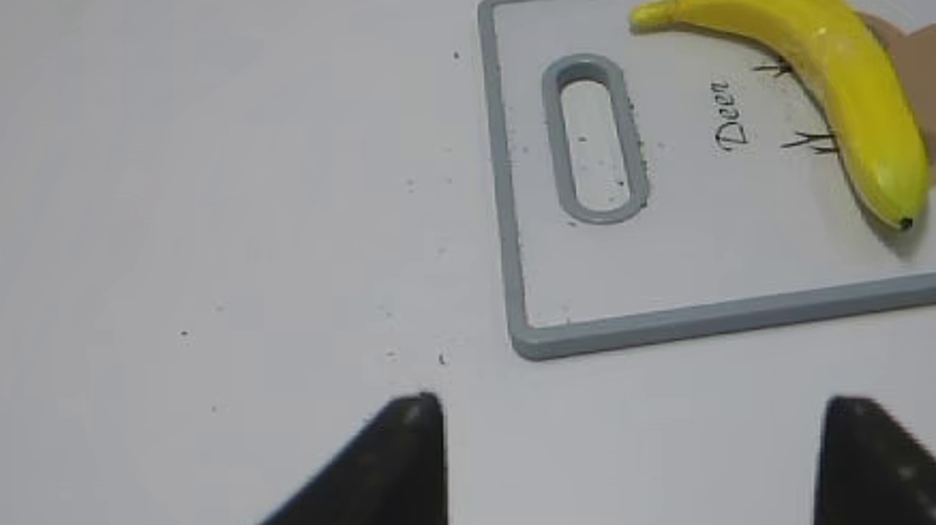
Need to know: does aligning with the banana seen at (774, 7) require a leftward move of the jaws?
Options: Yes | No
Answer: No
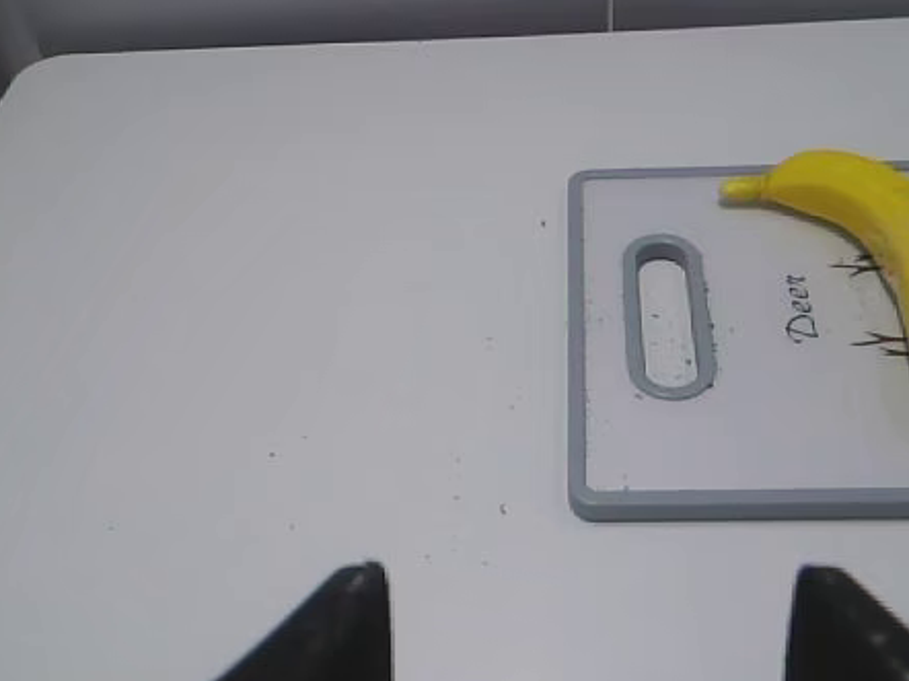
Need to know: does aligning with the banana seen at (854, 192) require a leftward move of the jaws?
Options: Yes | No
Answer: No
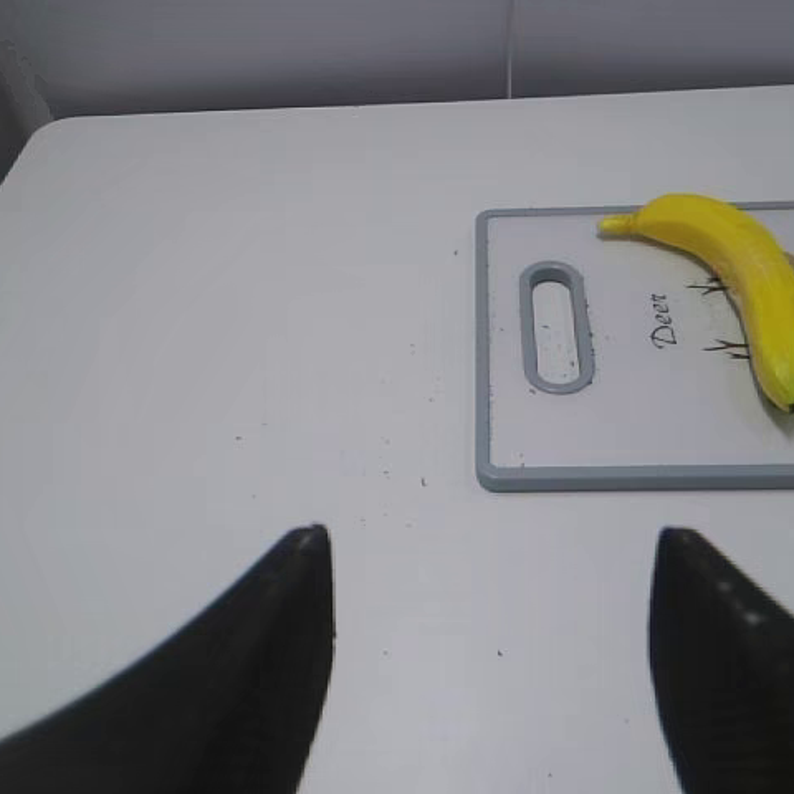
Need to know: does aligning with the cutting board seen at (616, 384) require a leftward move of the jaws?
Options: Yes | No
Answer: No
